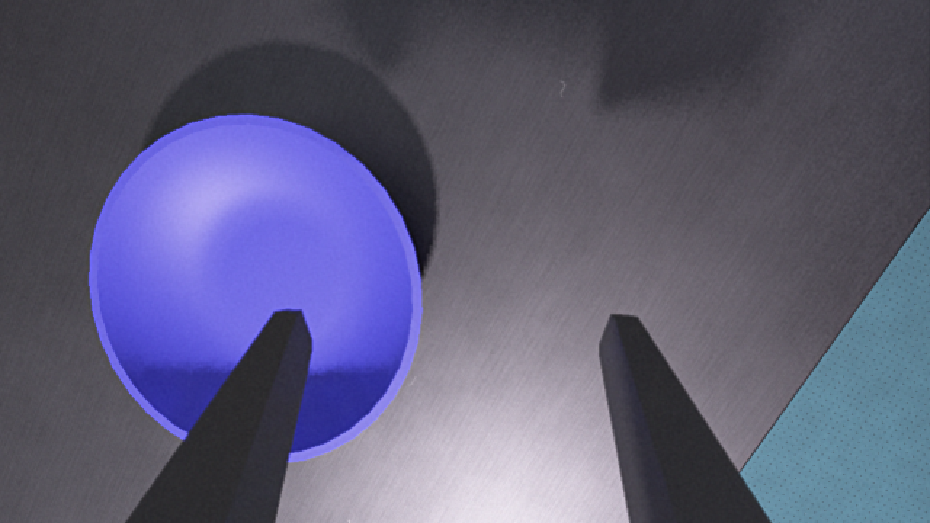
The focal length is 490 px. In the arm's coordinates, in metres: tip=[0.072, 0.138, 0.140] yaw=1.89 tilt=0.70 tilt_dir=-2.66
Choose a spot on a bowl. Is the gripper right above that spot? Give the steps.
Bowl: pixel (247, 256)
Spot straight below the gripper: (483, 280)
Offset right in the image: about -0.088 m
Offset up in the image: about 0.007 m
Image right, in the arm's axes = (cos(yaw), sin(yaw)) = (cos(1.89), sin(1.89)) = (-0.314, 0.949)
Image up, in the arm's axes = (-sin(yaw), cos(yaw)) = (-0.949, -0.314)
Move = offset right * image right + offset up * image up = -0.088 * (-0.314, 0.949) + 0.007 * (-0.949, -0.314) = (0.021, -0.086) m
New position = tip + move = (0.072, 0.138) + (0.021, -0.086) = (0.093, 0.052) m
Length of the move = sqrt(0.021^2 + (-0.086)^2) = 0.089 m
Lined up (within 0.02 m)? 0.089 >= 0.02, so no
